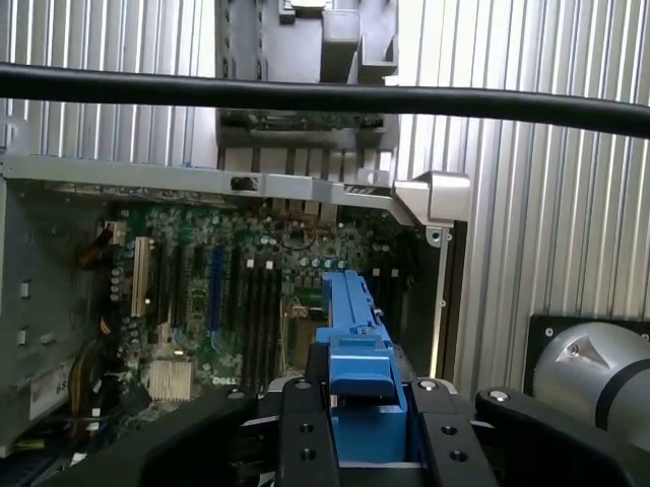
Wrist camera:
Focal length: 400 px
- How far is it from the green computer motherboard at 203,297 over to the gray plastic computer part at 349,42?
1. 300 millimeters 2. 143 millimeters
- 1
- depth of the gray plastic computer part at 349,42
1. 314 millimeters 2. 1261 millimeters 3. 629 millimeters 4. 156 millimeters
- 1
